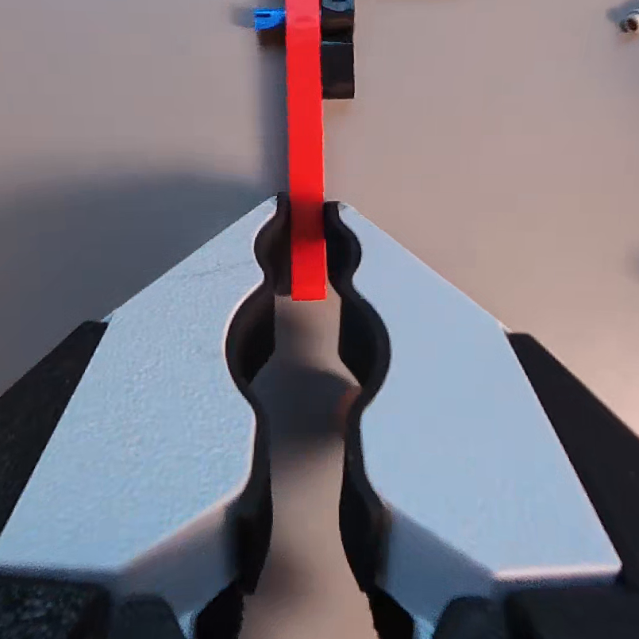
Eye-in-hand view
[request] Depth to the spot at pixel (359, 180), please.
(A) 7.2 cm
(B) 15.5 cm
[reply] (B) 15.5 cm
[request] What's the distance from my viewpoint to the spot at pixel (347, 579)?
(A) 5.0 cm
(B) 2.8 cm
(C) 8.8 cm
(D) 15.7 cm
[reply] (D) 15.7 cm
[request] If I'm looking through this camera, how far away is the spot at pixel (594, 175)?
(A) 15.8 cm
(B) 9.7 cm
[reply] (A) 15.8 cm
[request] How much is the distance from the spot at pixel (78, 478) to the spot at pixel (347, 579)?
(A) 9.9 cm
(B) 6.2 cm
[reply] (A) 9.9 cm
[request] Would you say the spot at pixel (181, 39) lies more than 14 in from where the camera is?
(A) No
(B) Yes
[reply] (A) No
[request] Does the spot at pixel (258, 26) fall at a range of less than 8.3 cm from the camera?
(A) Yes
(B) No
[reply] (B) No
